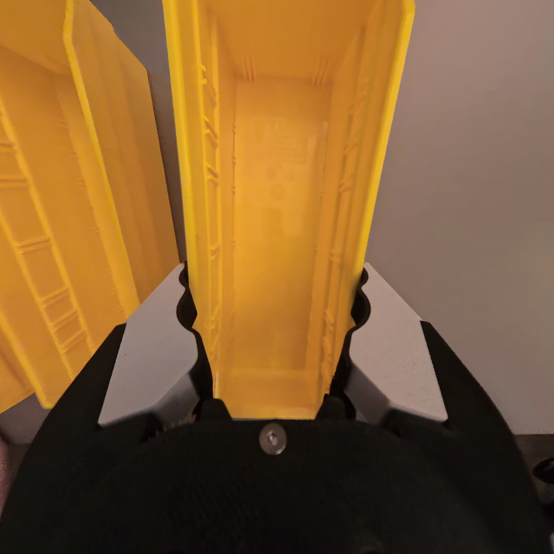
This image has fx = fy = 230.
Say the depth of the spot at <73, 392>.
About 63 mm.
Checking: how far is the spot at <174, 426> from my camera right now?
The camera is 66 mm from the spot at <174, 426>.
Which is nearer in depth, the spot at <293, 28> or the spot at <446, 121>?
The spot at <293, 28> is the nearer one.
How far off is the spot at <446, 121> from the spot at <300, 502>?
Close to 280 mm.
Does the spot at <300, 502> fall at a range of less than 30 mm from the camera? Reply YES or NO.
NO
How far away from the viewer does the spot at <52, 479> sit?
Its depth is about 48 mm.
